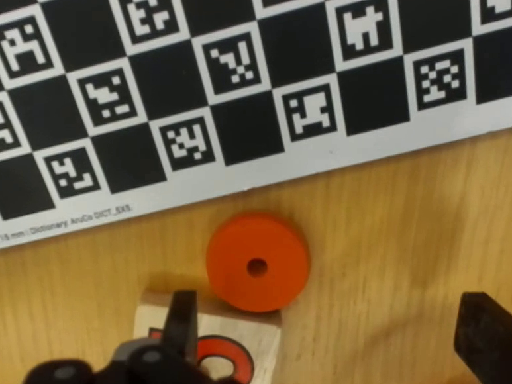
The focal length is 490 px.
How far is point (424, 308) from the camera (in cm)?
18.3
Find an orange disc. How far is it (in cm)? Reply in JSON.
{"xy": [257, 253], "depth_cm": 16.6}
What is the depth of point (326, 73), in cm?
14.7
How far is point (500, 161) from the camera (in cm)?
16.3
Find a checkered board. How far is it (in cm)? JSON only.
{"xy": [27, 120], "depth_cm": 15.4}
